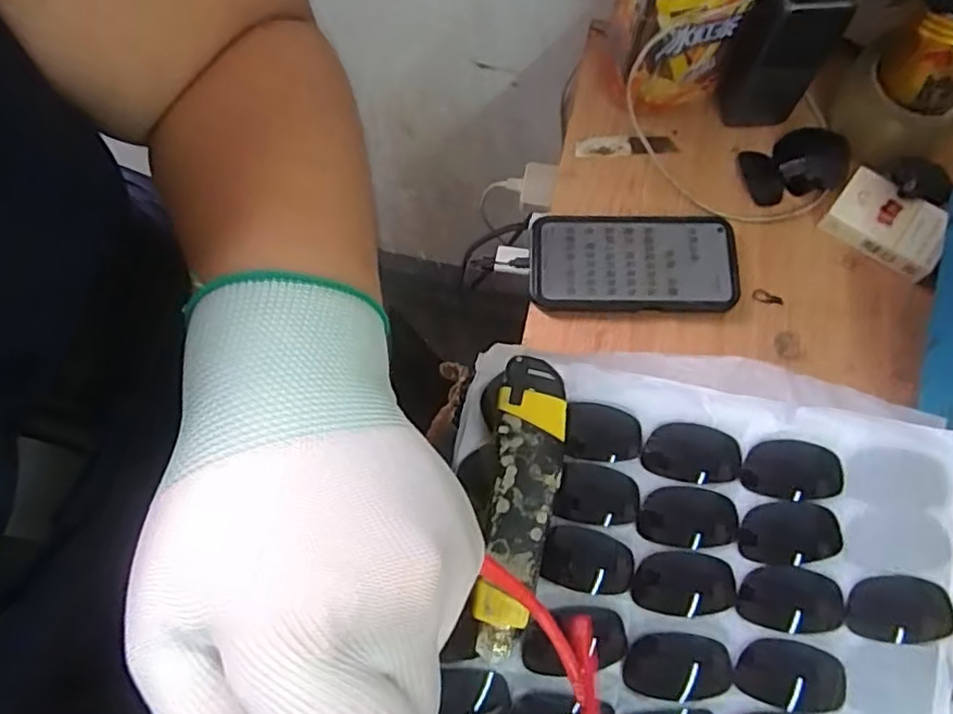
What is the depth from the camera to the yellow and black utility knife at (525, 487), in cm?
35.1
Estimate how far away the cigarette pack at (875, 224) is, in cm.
52.6
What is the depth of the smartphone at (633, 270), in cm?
52.8
